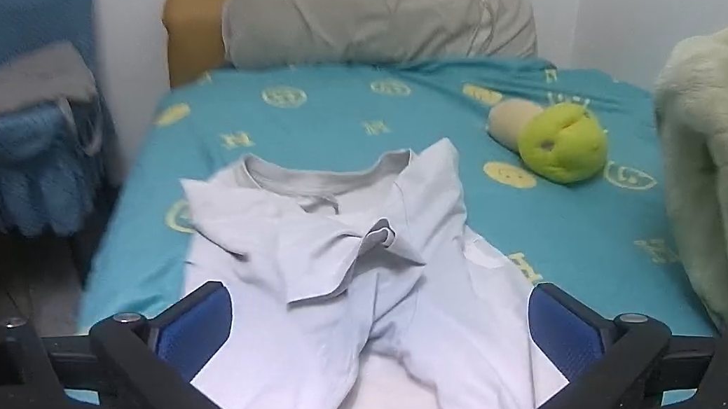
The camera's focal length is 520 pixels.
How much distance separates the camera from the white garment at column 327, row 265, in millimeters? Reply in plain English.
The depth of the white garment at column 327, row 265 is 389mm.
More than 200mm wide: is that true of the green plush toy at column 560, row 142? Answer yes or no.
No.
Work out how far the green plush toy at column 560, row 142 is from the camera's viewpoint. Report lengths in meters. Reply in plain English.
The green plush toy at column 560, row 142 lies at roughly 0.655m from the camera.
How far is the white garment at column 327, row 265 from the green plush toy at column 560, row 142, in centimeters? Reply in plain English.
Between the white garment at column 327, row 265 and the green plush toy at column 560, row 142, the distance is 39.6cm.
